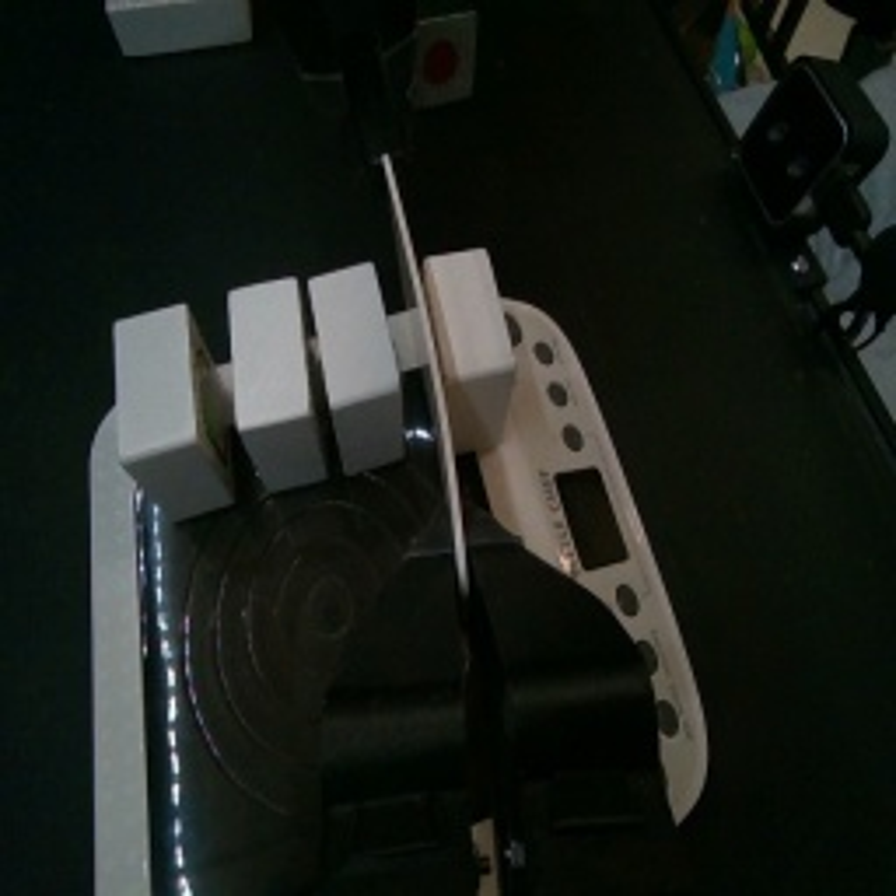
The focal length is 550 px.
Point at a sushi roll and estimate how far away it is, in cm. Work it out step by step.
Position in the image: (271, 379)
Opposite edges: (234, 391), (307, 381)
Span in pixels = sqrt((307 - 234)^2 + (391 - 381)^2) = 74 px
Actual span ≈ 2.3 cm
Depth = focal length * actual span / span in pixels = 550 * 2.3 / 74 = 17.1 cm
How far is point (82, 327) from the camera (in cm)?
24.1
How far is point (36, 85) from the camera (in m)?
0.290
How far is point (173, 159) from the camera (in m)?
0.276
